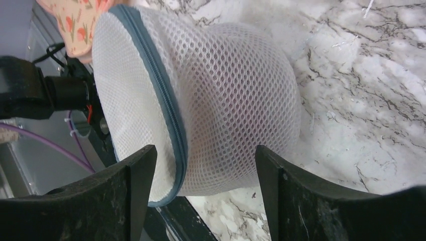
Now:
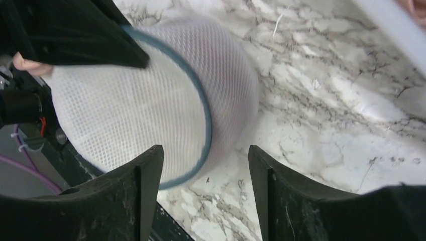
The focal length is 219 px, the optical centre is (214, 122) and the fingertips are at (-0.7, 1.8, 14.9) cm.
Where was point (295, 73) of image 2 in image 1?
[394, 69]
